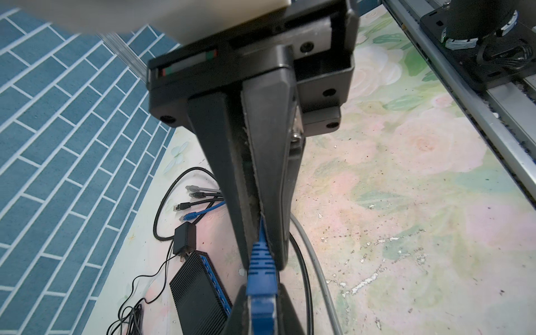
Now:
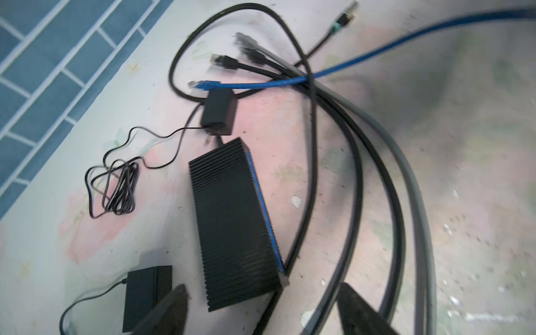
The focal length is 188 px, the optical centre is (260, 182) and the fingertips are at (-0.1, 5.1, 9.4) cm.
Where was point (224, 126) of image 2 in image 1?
[188, 247]
